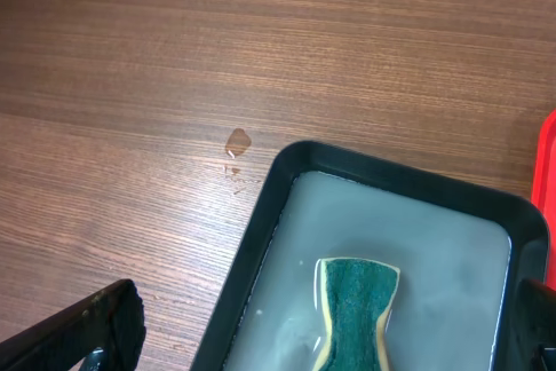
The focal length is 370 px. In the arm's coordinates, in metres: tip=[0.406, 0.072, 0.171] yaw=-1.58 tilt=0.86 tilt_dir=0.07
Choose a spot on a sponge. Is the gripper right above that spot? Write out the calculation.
Sponge: at (358, 281)
Spot straight below the gripper: (348, 315)
Offset right in the picture ≈ 0.007 m
Offset up in the picture ≈ 0.021 m
Picture right, in the arm's axes = (cos(yaw), sin(yaw)) = (cos(-1.58), sin(-1.58)) = (-0.009, -1.000)
Picture up, in the arm's axes = (-sin(yaw), cos(yaw)) = (1.000, -0.009)
Move = offset right × picture right + offset up × picture up = 0.007 × (-0.009, -1.000) + 0.021 × (1.000, -0.009) = (0.021, -0.007) m
Goal = tip + move = (0.406, 0.072) + (0.021, -0.007) = (0.427, 0.065) m
Distance to move = √(0.021² + (-0.007)²) = 0.022 m
Lined up (within 0.02 m)? 0.022 ≥ 0.02, so no
